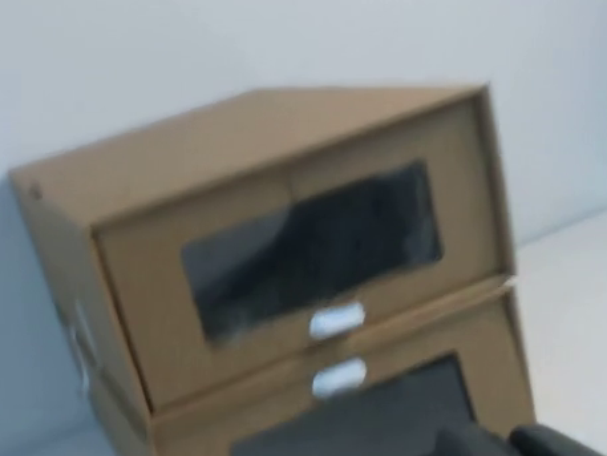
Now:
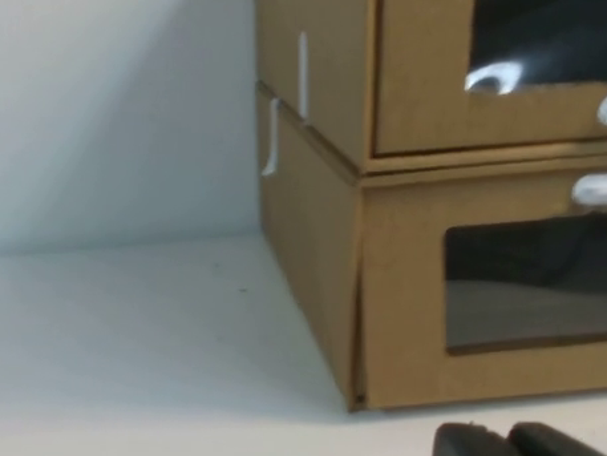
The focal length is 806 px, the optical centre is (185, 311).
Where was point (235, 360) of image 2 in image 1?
out of view
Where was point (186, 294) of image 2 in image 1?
out of view
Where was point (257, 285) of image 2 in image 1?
out of view
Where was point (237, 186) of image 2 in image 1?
[63, 390]
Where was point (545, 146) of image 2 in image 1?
[279, 366]
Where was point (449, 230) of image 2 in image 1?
[231, 443]
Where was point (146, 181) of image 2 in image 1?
out of view
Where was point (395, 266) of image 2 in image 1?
out of view
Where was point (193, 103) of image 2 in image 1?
[3, 335]
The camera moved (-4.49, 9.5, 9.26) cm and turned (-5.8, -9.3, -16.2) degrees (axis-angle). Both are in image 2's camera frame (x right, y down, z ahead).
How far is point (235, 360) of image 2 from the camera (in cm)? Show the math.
Match in image 1: out of view, so can't triangulate
Estimated depth ~ 54.5 cm
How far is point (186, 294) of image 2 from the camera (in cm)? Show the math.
Match in image 1: out of view, so can't triangulate
Estimated depth ~ 64.9 cm
